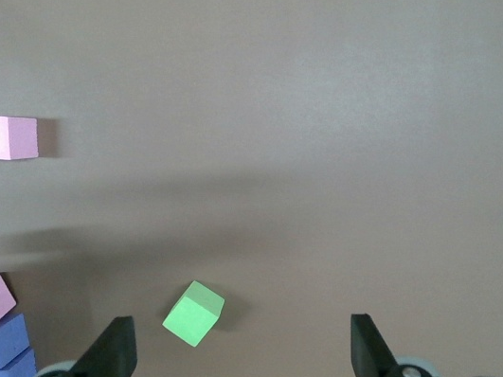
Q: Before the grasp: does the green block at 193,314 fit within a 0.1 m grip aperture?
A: Yes.
